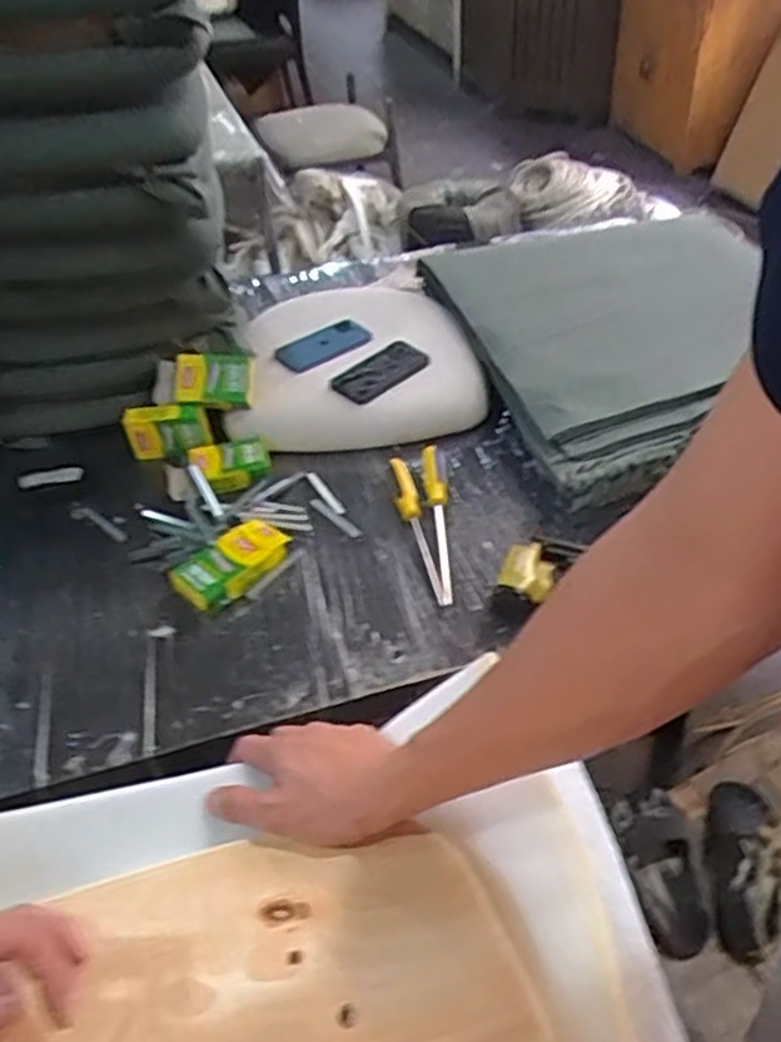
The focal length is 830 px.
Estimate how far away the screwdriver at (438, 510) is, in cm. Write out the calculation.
Edge pixels: (430, 445), (451, 605)
True span across the view ≈ 22.4 cm
Apparent span = √((451 - 430)² + (605 - 445)²) = 161 px
Distance from the camera = focal length · true span / apparent span = 830 · 22.4 / 161 = 115.5 cm
